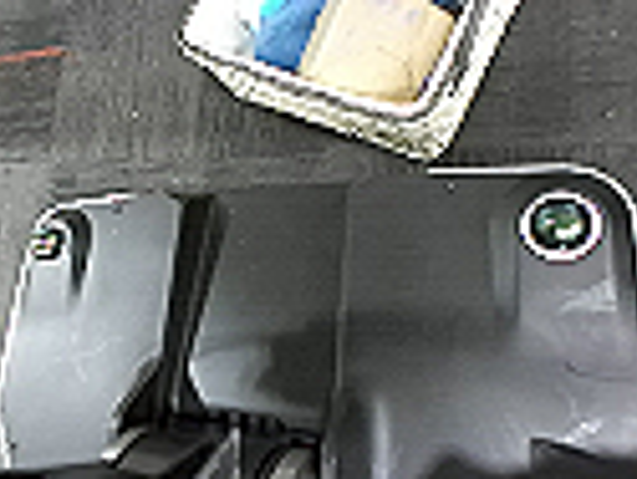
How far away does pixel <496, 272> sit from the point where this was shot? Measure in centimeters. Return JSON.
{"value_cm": 36.1}
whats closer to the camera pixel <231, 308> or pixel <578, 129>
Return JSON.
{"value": "pixel <231, 308>"}
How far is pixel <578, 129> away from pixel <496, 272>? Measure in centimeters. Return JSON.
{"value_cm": 36.4}
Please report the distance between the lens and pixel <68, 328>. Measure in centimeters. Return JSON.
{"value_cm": 49.4}
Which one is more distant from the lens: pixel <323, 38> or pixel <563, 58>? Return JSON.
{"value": "pixel <563, 58>"}
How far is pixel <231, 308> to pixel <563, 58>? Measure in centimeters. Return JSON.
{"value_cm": 55.9}
